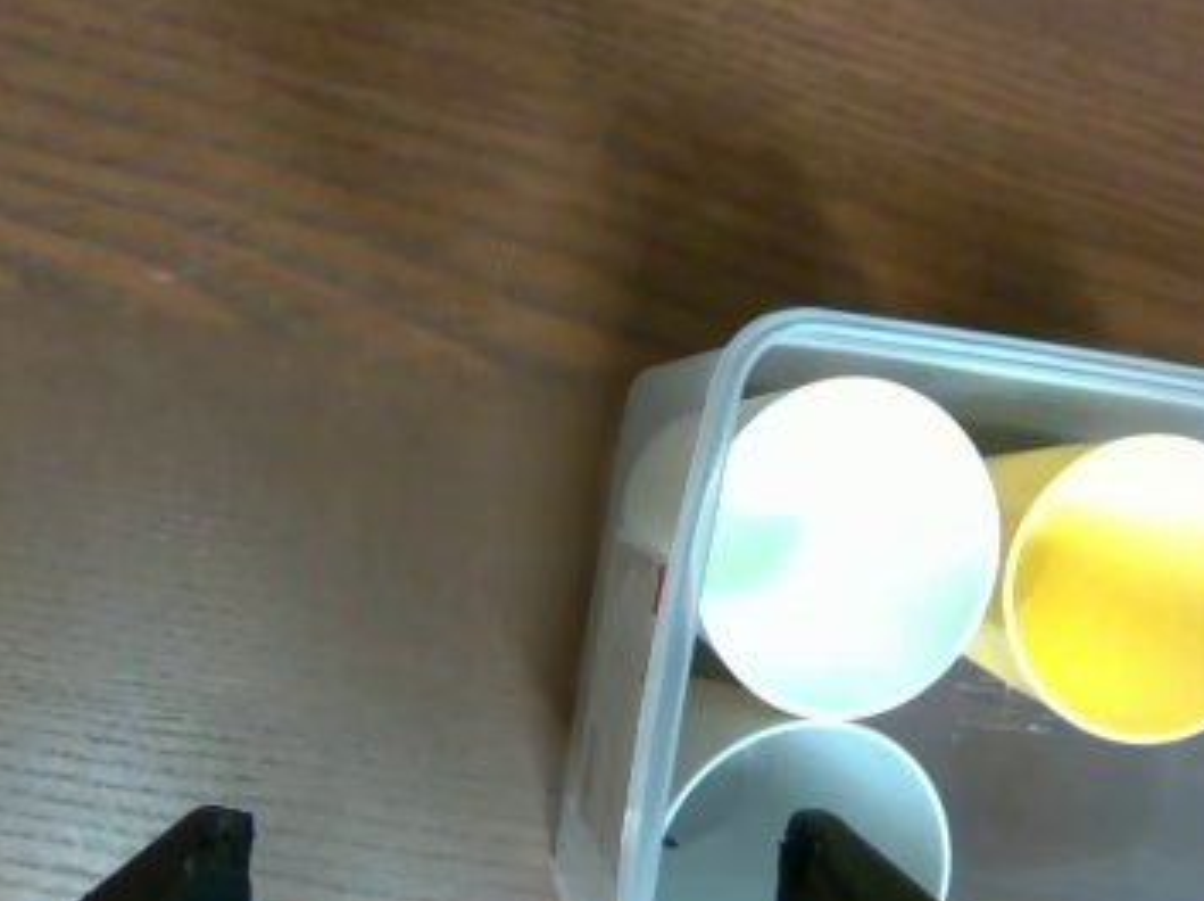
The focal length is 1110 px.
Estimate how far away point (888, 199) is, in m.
0.342
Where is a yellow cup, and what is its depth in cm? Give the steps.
Pixel: (1137, 626)
Edges: (1119, 742), (1153, 433)
Size in pixels = sqrt((1153 - 1119)**2 + (742 - 433)**2) = 311 px
Actual size ~ 7.5 cm
Depth = focal length * actual size / size in pixels = 1110 * 7.5 / 311 = 26.8 cm
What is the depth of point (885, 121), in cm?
33.9
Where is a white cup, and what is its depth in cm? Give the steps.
Pixel: (854, 547)
Edges: (821, 720), (886, 384)
Size in pixels = sqrt((886 - 821)**2 + (720 - 384)**2) = 342 px
Actual size ~ 7.8 cm
Depth = focal length * actual size / size in pixels = 1110 * 7.8 / 342 = 25.3 cm
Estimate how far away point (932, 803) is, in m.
0.269
